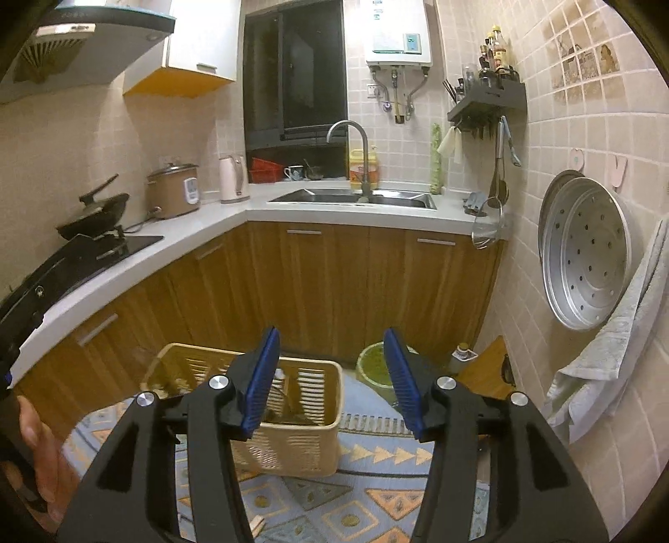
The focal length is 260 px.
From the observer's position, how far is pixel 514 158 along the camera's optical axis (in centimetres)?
58.4

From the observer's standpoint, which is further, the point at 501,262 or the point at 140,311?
the point at 501,262

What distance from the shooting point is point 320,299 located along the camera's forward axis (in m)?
1.121

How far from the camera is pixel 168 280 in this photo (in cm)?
67.4

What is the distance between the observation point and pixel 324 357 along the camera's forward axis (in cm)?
128.5

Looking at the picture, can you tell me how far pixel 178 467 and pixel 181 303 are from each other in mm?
623

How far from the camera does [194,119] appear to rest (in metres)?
1.202

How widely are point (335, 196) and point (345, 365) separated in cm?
84.4

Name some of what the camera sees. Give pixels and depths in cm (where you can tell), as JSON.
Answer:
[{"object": "sink", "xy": [356, 199]}, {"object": "basket", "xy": [310, 439], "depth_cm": 17.4}, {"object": "patterned blue rug", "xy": [368, 501]}]

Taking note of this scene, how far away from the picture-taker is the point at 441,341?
3.476 feet

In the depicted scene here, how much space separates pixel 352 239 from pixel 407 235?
20.4 centimetres

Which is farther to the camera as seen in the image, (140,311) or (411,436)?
(140,311)

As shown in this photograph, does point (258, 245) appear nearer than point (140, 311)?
No

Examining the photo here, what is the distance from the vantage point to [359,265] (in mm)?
996

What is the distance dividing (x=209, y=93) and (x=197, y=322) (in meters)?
1.293

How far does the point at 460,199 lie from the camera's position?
3.729 feet

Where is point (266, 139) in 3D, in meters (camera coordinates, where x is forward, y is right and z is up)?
(1.481, -0.440, 0.860)

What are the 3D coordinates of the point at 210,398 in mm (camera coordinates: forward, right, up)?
(67, -39, -40)
